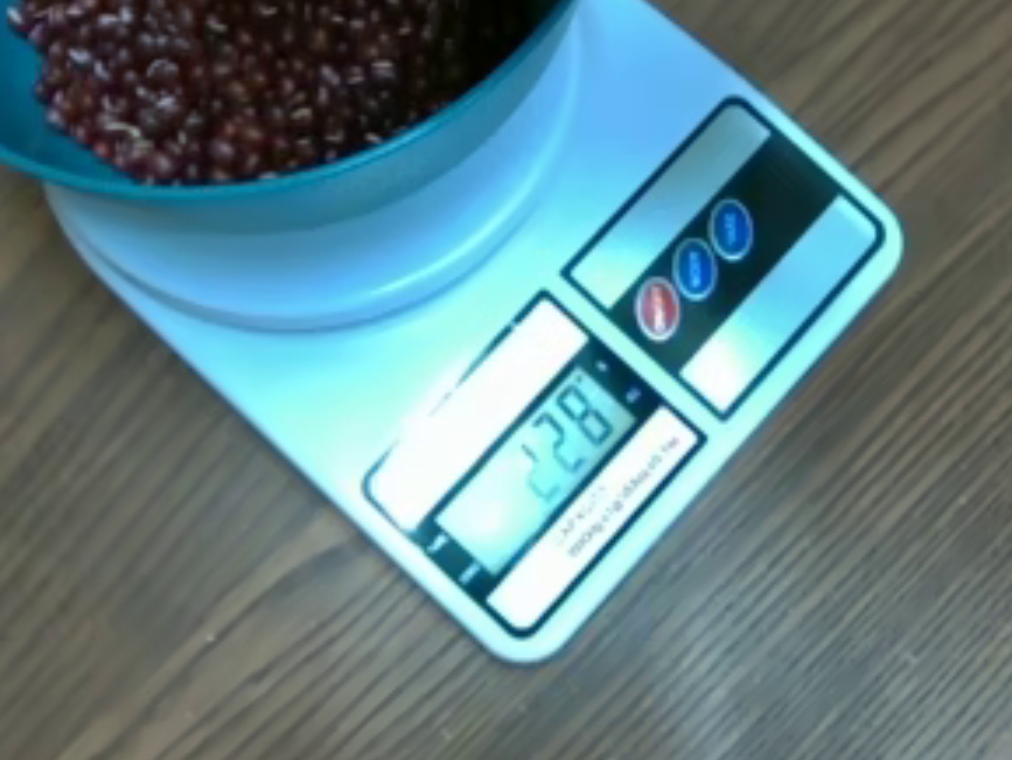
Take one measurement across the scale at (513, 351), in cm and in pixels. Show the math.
True size ≈ 15.0 cm
Edges: (279, 446), (678, 29)
Size in the image = √((678 − 279)² + (446 − 29)²) = 577 px
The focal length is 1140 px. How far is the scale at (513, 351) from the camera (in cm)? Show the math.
Depth = focal length × true size ÷ size in the image = 1140 × 15.0 ÷ 577 = 29.6 cm
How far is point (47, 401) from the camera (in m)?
0.304
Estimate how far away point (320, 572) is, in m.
0.291
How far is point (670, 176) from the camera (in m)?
0.292
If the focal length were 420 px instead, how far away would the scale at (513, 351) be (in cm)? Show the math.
Depth = focal length × true size ÷ size in the image = 420 × 15.0 ÷ 577 = 10.9 cm
